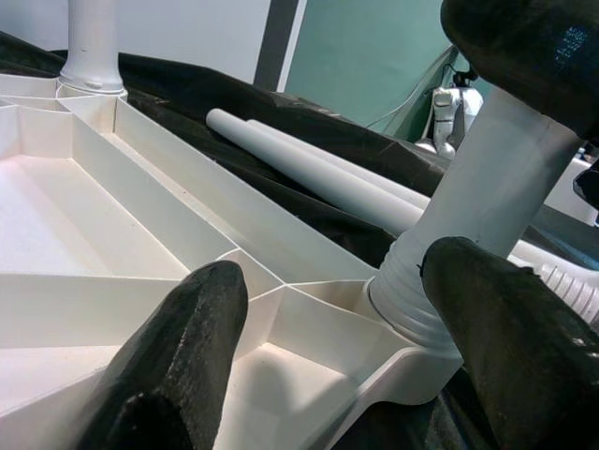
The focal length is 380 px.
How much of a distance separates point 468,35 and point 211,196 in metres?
0.194

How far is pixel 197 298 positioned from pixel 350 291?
11.7 centimetres

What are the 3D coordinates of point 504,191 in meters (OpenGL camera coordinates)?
(0.072, 0.012, -0.136)

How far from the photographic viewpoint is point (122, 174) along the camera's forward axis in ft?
0.793

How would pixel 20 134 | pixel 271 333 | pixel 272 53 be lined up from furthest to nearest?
pixel 272 53 → pixel 20 134 → pixel 271 333

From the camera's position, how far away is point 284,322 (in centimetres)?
16.7

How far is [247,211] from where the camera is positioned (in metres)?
0.255

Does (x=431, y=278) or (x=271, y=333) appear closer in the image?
(x=431, y=278)

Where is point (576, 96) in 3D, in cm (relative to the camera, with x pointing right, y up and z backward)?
(7.3, 3.4, -10.1)

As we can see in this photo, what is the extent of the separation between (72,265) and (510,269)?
191mm

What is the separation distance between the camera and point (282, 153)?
0.366m

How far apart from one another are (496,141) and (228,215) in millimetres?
176

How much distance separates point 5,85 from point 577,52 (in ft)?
1.075

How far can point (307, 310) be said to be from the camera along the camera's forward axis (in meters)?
0.166

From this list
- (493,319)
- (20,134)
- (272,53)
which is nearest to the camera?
(493,319)

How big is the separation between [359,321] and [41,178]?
0.717 feet

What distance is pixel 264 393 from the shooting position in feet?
0.471

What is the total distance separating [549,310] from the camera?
0.214 feet

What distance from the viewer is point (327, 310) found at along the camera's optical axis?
0.165m

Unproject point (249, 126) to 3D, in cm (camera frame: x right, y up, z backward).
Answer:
(-6.0, 10.7, -41.4)

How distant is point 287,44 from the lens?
87.7cm

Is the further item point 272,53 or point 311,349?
point 272,53

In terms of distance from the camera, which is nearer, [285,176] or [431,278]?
[431,278]
